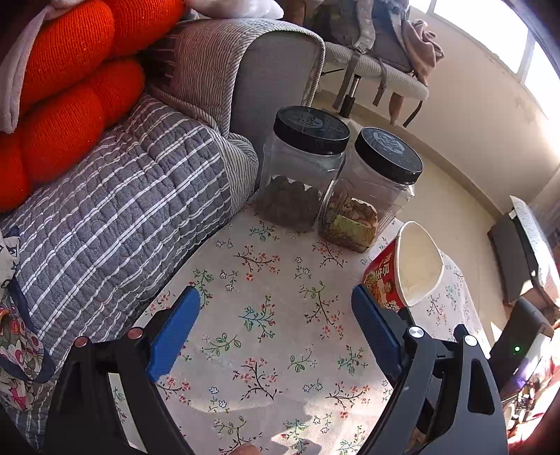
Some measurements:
whats closer to the camera the spot at pixel [319, 360] or the spot at pixel [282, 260]
Reply in plain English.
The spot at pixel [319, 360] is closer.
Depth of the spot at pixel [143, 228] from the viewer? Reply in plain English.
Depth: 6.9 inches.
Who is nearer to the camera, the spot at pixel [153, 353] or the spot at pixel [273, 323]? Reply in plain English.
The spot at pixel [153, 353] is nearer.
Tell me the distance from the camera to the spot at pixel [360, 209]. Reply in plain English.
Its depth is about 10.7 inches.
The spot at pixel [175, 372] is how far from the camera? Reply in plain English.
Estimated at 7.1 inches.
How far is it from the spot at pixel [319, 360] over to the spot at pixel [153, 353]? Reply in plain English.
It's about 8.3 inches.
